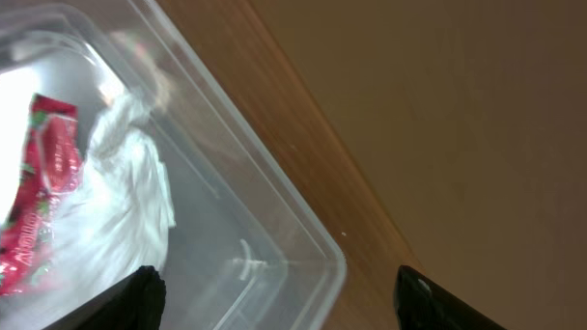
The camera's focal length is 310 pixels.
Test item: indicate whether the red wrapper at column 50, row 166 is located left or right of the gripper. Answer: Left
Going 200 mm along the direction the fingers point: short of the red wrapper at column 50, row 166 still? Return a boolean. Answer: False
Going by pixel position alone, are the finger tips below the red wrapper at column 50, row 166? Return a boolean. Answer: True
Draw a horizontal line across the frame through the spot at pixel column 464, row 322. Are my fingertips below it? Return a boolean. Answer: False
